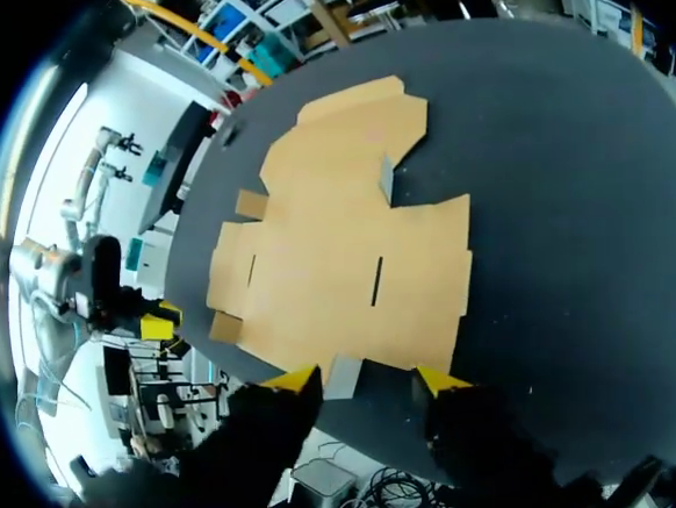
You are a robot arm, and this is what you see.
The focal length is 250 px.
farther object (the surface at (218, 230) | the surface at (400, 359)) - The surface at (218, 230)
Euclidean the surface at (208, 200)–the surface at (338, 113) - 0.376m
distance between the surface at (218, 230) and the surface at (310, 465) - 1.023m
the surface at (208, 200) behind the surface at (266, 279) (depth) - 0.218m
